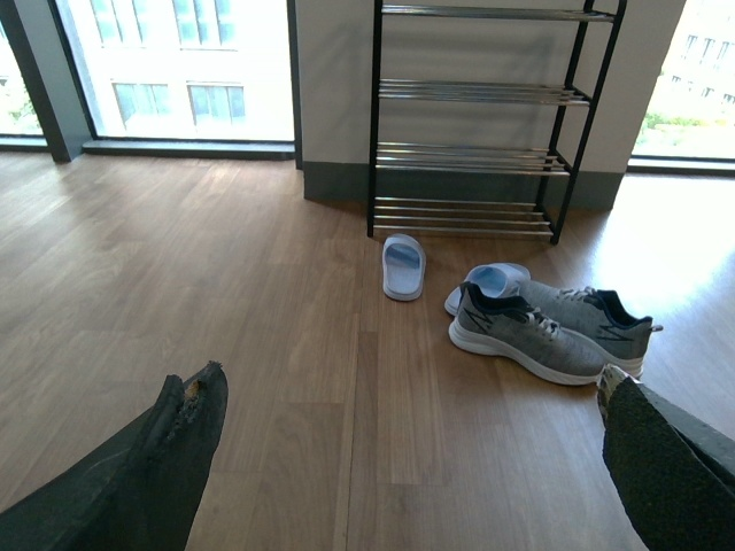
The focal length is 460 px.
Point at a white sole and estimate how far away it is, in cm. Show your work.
Location: (476, 343)
Endpoints: (449, 330), (588, 384)
Size in pixels = sqrt((588 - 449)**2 + (384 - 330)**2) = 149 px
Physical size ~ 24.9 cm
Depth = focal length * physical size / size in pixels = 460 * 24.9 / 149 = 76.9 cm
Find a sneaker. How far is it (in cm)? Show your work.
Location: (507, 327)
Endpoints: (518, 362), (538, 309)
Size in pixels = sqrt((538 - 518)**2 + (362 - 309)**2) = 57 px
Physical size ~ 9.8 cm
Depth = focal length * physical size / size in pixels = 460 * 9.8 / 57 = 79.1 cm
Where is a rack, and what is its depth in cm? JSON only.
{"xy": [419, 215], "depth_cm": 132.3}
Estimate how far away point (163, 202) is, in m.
1.392
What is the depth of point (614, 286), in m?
1.011
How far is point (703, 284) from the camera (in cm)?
102.5
